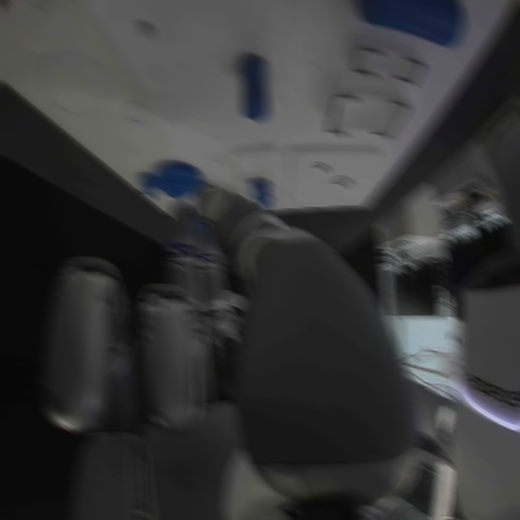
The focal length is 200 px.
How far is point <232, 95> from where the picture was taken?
14.4 centimeters
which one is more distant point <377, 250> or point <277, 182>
point <377, 250>
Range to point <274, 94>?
15.4 centimeters
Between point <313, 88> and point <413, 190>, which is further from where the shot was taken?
point <413, 190>
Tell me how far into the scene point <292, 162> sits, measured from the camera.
24.0 centimeters
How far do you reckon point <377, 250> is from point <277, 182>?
133.8 centimeters
